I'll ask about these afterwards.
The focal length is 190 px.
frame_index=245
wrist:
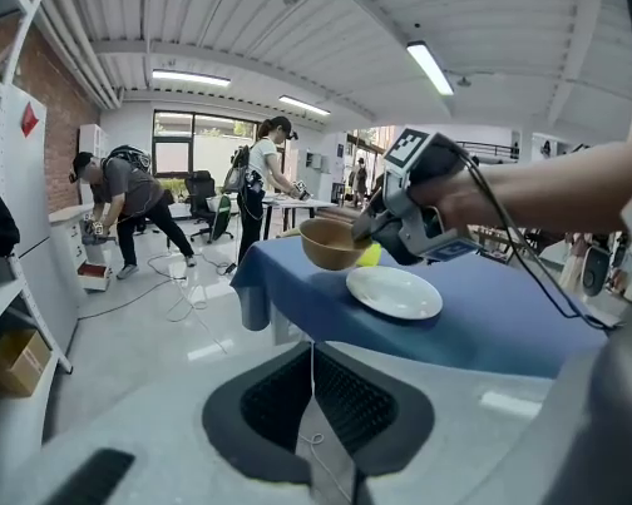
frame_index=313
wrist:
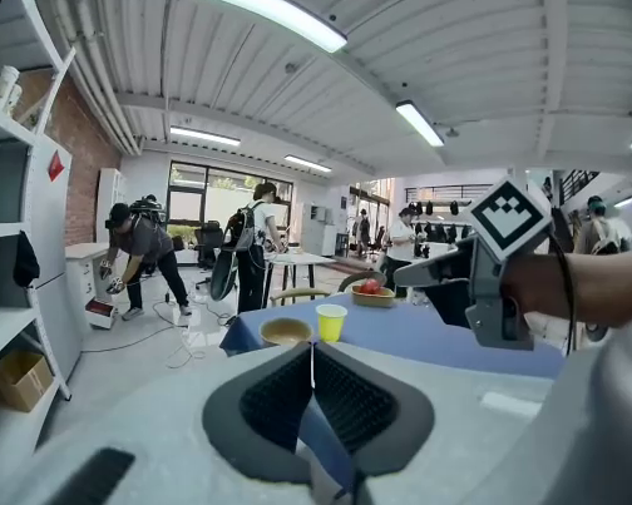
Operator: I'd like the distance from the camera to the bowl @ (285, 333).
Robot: 43 centimeters
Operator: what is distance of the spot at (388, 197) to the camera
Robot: 526 centimeters
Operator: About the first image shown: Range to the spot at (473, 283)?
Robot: 34 centimeters
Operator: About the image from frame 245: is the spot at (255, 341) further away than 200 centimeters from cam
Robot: no
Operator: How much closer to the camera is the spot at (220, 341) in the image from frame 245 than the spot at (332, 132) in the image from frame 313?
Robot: 208 centimeters
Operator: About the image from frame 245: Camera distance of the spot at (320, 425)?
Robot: 73 centimeters
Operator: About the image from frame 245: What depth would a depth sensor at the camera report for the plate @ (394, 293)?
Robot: 27 centimeters
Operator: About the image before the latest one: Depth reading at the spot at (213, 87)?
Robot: 281 centimeters
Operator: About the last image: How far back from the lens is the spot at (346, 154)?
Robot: 409 centimeters
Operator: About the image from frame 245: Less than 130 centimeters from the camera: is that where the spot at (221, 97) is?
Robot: no
